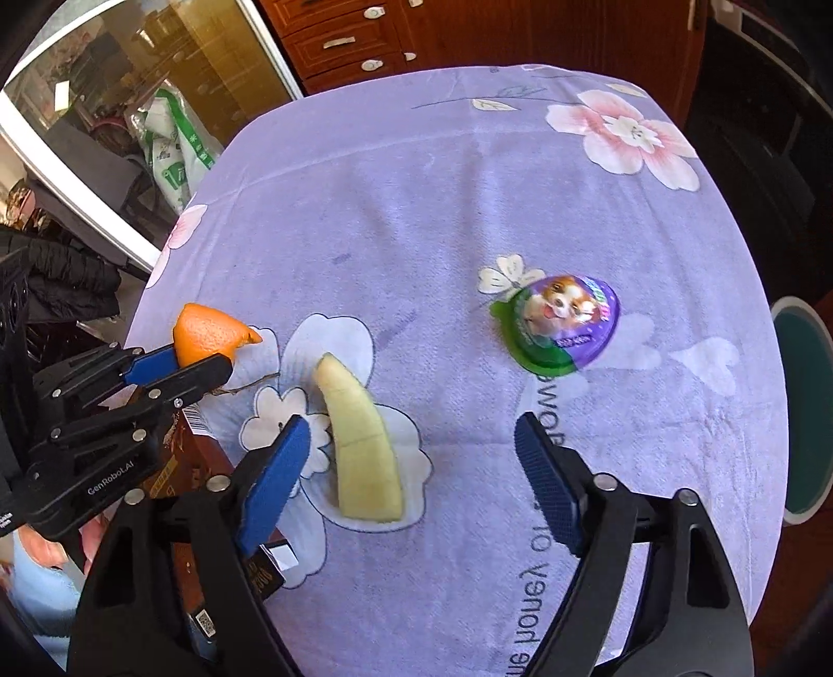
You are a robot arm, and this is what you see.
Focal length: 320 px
To grasp the pale melon rind, what opening width is needed? Answer in a sentence.
It's about 2.7 cm across.
How far is the purple-green egg wrapper from where the picture was taken? Answer in a sentence.
The purple-green egg wrapper sits about 13.3 cm away.
how far away is the pale melon rind from the camera in this shot
Tell me briefly.
Looks like 14.6 cm.
How far are the purple-green egg wrapper near x=559, y=323 and the pale melon rind near x=359, y=448 from each other? Tell me briefly.
Approximately 11.0 cm.
